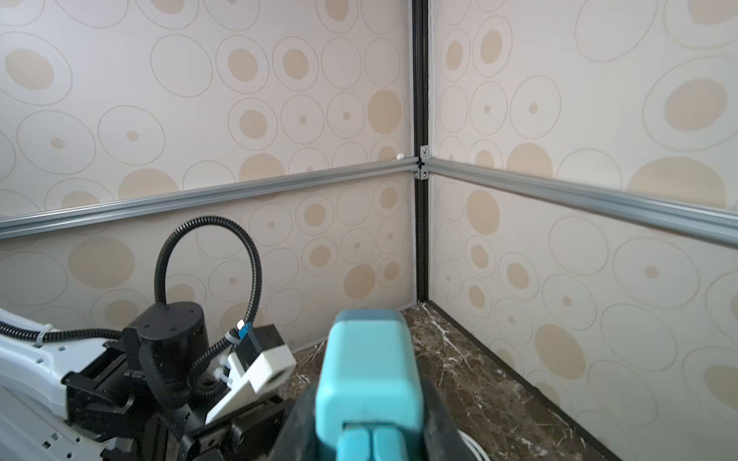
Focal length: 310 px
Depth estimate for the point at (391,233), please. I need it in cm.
Depth: 93.4cm.
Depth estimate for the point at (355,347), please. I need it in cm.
Depth: 8.4cm.
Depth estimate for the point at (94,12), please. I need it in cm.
Depth: 52.0cm.
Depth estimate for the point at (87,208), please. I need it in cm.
Depth: 57.9cm.
